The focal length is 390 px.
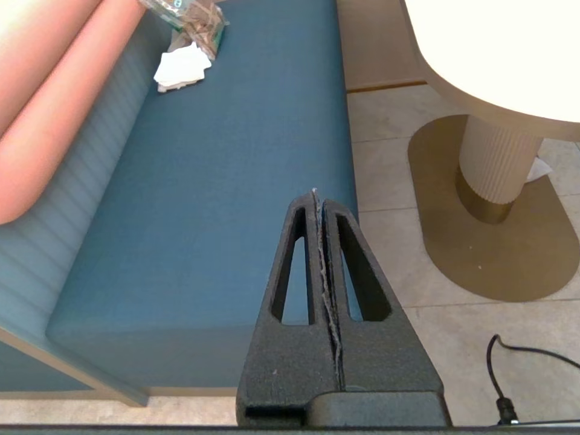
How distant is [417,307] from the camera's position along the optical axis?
1024 mm

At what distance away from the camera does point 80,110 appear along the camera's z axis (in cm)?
69.3

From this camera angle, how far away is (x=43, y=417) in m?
0.97

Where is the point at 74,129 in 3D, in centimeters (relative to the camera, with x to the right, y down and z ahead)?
(-37.3, -15.2, 67.2)

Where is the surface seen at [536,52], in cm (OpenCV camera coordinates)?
(25.4, -16.9, 41.1)

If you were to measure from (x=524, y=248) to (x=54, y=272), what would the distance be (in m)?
1.12

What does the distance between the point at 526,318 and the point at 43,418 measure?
1232 mm

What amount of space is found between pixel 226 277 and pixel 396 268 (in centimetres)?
62.9

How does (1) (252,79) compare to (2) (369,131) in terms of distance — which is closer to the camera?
(1) (252,79)

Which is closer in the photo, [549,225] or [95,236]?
[95,236]

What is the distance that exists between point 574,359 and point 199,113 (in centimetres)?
102.5

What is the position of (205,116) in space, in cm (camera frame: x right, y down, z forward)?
(-19.4, -23.2, 90.5)

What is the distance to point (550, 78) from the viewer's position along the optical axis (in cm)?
38.3

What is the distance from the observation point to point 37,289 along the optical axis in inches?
23.99

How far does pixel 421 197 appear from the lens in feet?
4.07

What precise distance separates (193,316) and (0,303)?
271 mm

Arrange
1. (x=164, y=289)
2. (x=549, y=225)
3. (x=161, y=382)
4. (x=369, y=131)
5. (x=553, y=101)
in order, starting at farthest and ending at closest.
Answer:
(x=369, y=131) → (x=549, y=225) → (x=161, y=382) → (x=164, y=289) → (x=553, y=101)

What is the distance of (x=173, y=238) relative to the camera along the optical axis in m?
0.69

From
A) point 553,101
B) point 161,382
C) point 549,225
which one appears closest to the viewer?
point 553,101

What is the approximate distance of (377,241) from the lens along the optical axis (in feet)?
3.84

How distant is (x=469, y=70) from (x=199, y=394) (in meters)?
0.87

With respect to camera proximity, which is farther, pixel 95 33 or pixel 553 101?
pixel 95 33

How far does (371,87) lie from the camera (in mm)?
1648
